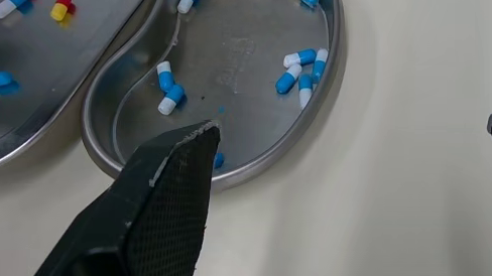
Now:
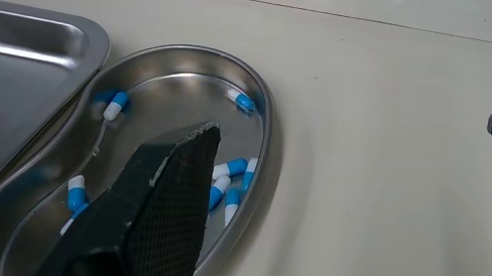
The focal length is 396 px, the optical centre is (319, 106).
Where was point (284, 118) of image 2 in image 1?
[347, 14]
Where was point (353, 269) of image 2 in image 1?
[415, 147]
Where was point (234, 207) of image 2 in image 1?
[308, 91]
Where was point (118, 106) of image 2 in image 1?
[190, 0]
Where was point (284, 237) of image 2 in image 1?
[353, 118]
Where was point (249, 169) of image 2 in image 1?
[319, 59]
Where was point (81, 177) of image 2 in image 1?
[166, 63]
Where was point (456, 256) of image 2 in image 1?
out of view
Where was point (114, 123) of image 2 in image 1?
[187, 16]
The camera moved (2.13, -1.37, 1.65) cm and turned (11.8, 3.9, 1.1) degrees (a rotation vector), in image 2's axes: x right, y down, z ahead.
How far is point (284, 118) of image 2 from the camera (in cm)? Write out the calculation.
Match in image 1: (347, 14)
Lens distortion: small
With the camera's turn undone = (347, 14) rotated by (-11.8, -3.9, -1.1) degrees = (319, 97)
Disparity in x = 319 - 284 = 35 px
Pixels from centre = 319 - 319 = 0 px
Depth = (focal length * move right - pixels from centre * move ahead) / disparity = (396 * 2.13 - 0 * 1.65) / 35 = (843.48 - 0) / 35 = 843.48 / 35 = 24.1 cm
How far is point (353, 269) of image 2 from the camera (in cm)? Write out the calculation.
Match in image 1: (415, 147)
Lens distortion: small
With the camera's turn undone = (415, 147) rotated by (-11.8, -3.9, -1.1) degrees = (392, 230)
Disparity in x = 392 - 353 = 39 px
Pixels from centre = 392 - 319 = 73 px
Depth = (focal length * move right - pixels from centre * move ahead) / disparity = (396 * 2.13 - 73 * 1.65) / 39 = (843.48 - 120.45) / 39 = 723.03 / 39 = 18.5 cm
